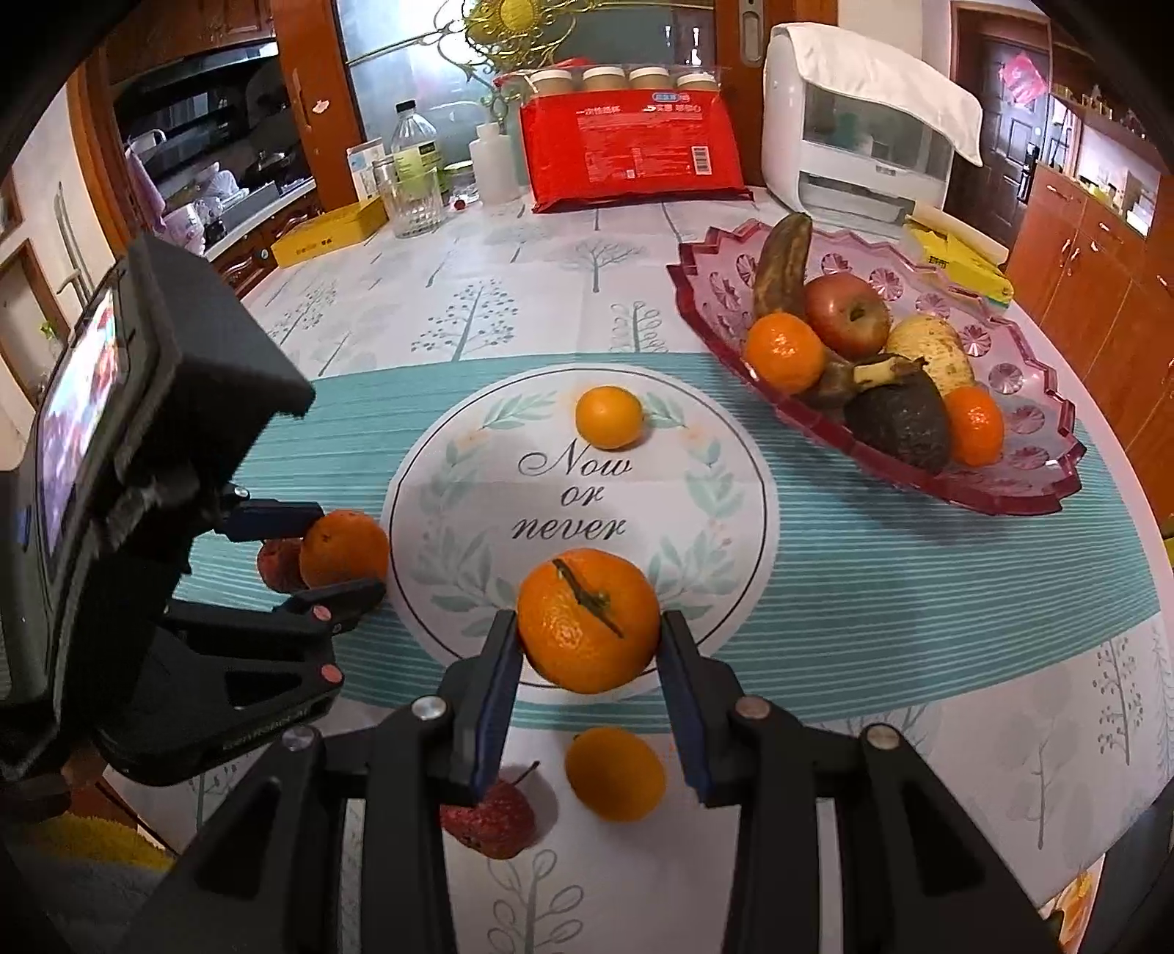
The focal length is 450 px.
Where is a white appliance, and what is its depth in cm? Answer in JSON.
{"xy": [850, 164], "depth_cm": 35.5}
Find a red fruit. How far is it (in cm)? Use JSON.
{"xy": [845, 310], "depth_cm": 22.4}
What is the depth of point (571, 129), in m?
0.400
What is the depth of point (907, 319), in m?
0.213
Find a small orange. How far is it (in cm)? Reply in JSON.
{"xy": [588, 614], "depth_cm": 10.3}
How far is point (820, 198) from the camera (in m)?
0.426
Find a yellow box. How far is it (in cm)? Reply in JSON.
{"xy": [344, 227], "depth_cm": 50.0}
